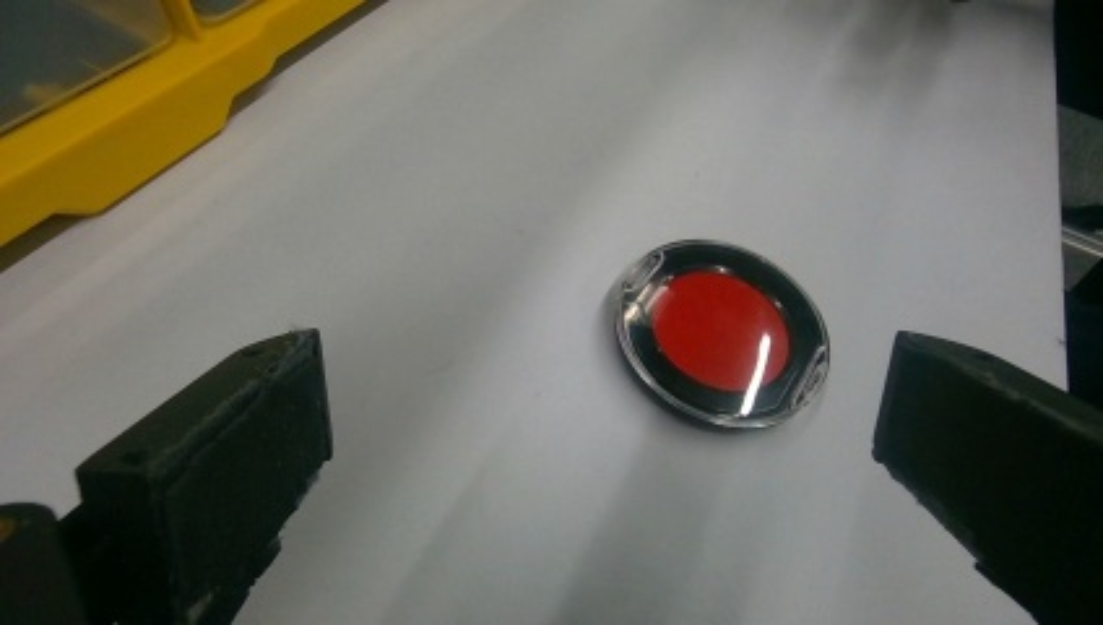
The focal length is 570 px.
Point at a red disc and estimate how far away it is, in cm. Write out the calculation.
Location: (721, 332)
Endpoints: (654, 309), (788, 354)
Span in the image = √((788 − 654)² + (354 − 309)²) = 141 px
Real span ≈ 4.1 cm
Distance from the camera = focal length × real span / span in the image = 570 × 4.1 / 141 = 16.6 cm
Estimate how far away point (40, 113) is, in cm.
15.7
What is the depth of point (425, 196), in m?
0.196
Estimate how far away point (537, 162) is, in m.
0.212
